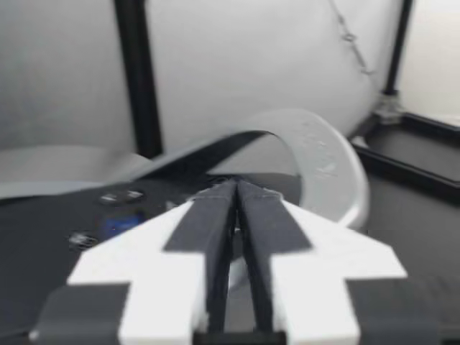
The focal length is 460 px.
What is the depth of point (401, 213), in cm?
62.3
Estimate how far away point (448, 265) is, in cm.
55.8
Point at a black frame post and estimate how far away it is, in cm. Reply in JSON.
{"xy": [130, 11], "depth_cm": 34.5}
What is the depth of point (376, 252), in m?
0.068
